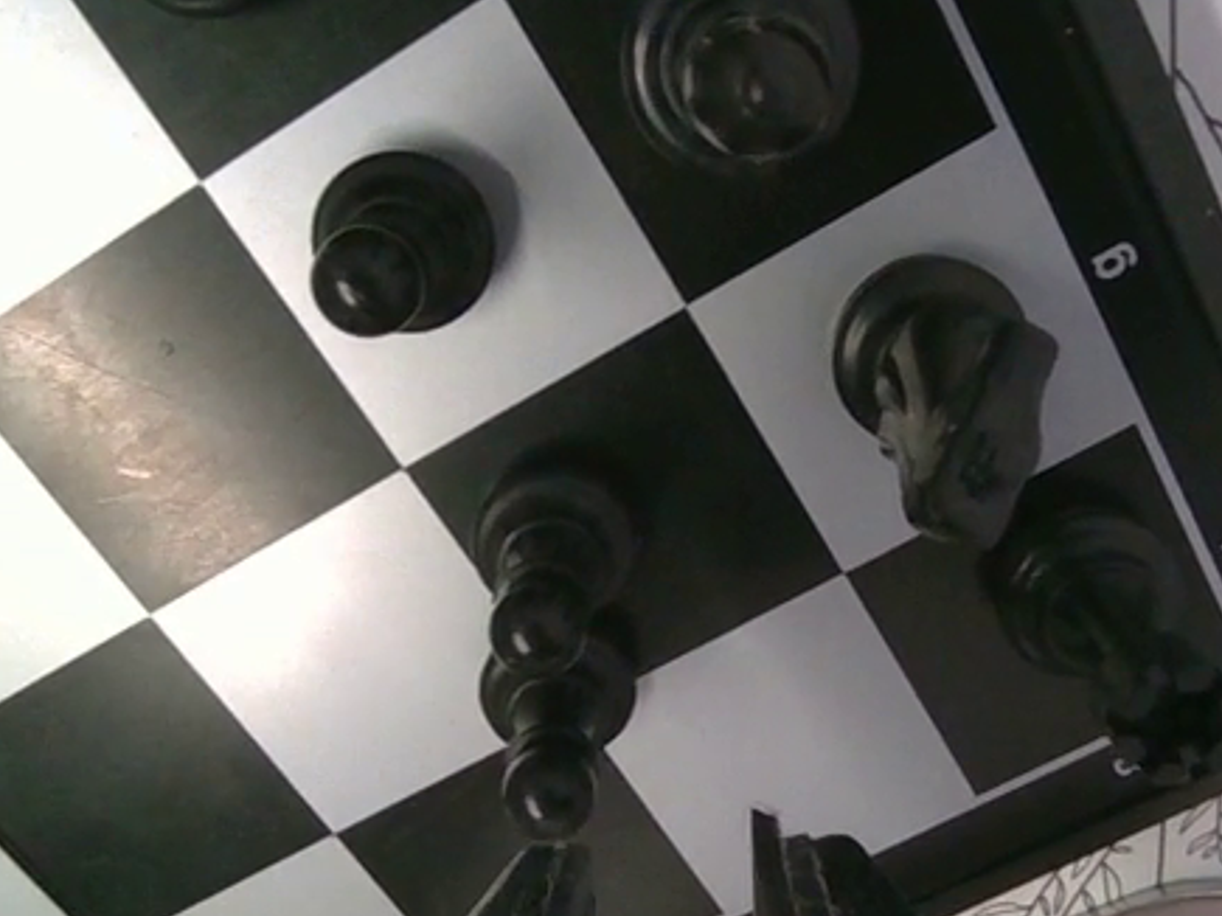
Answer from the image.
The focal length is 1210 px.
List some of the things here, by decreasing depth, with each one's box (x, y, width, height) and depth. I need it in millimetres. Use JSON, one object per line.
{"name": "black chess pawn", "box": [475, 469, 163, 371], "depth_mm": 107}
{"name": "black chess pawn", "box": [834, 256, 225, 292], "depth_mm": 96}
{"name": "black chess pawn", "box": [309, 152, 188, 185], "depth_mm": 89}

